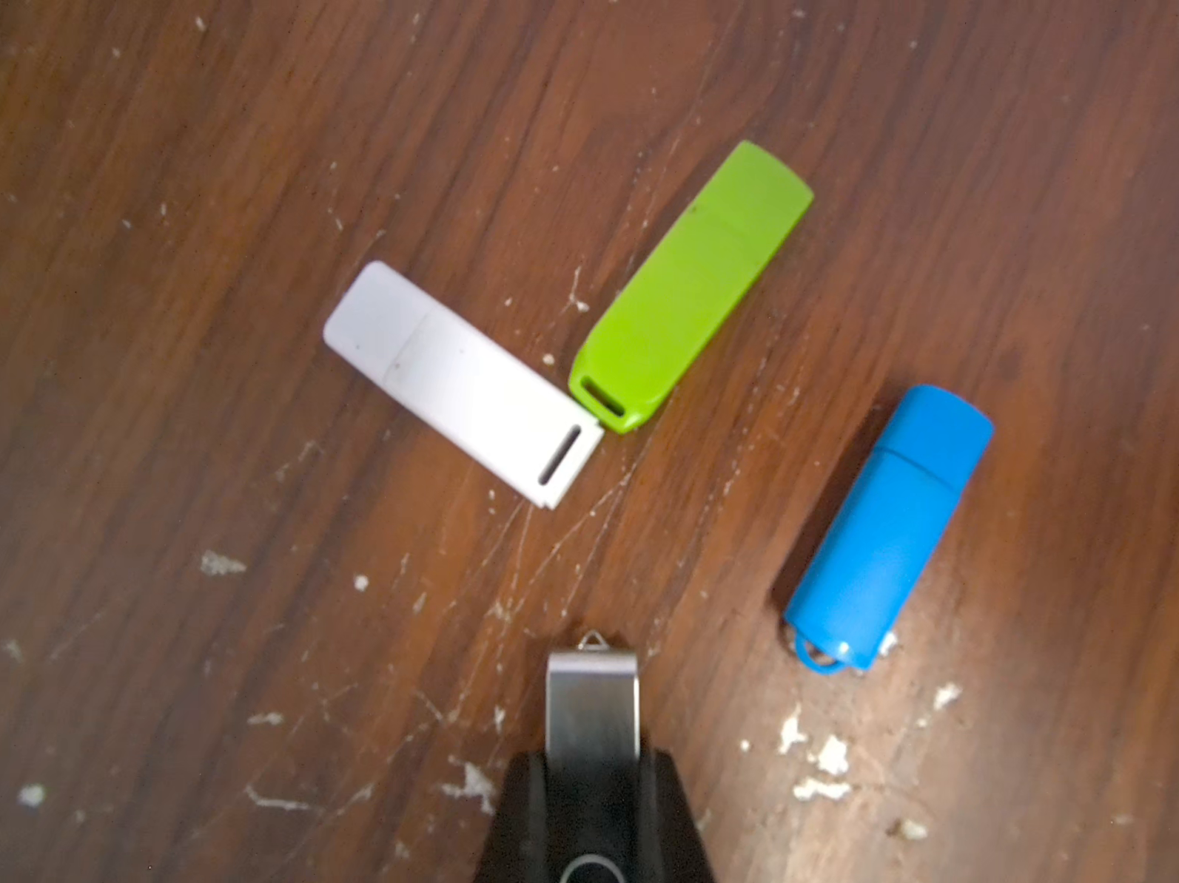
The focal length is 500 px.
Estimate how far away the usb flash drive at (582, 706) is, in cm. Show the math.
Physical size: about 1.6 cm
Opposite edges: (546, 708), (638, 704)
Size in the image = sqrt((638 - 546)^2 + (708 - 704)^2) = 92 px
Depth = focal length * physical size / size in the image = 500 * 1.6 / 92 = 8.7 cm
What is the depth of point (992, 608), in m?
0.10
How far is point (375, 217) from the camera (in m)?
0.11
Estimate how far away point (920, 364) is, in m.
0.10
